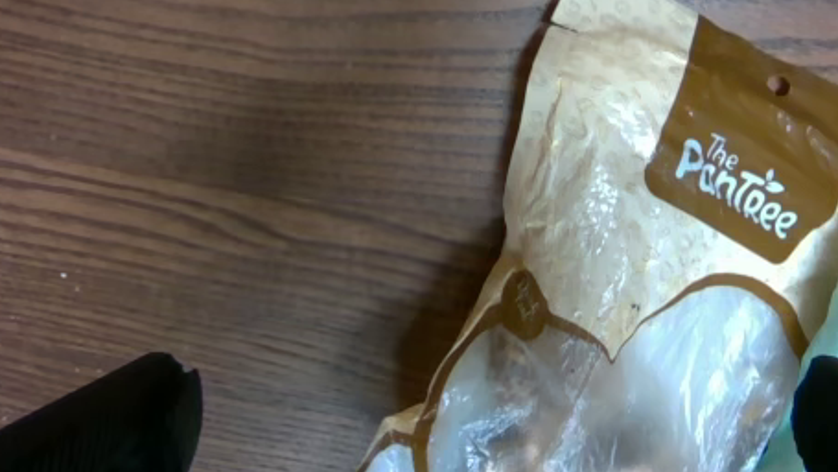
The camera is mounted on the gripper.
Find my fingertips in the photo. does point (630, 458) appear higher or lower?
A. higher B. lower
B. lower
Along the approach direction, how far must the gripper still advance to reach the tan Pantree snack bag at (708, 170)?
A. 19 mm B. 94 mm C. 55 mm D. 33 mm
B. 94 mm
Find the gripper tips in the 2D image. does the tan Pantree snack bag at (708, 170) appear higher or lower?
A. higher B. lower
A. higher
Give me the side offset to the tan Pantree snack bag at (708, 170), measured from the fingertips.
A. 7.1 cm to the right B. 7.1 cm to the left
A. 7.1 cm to the right
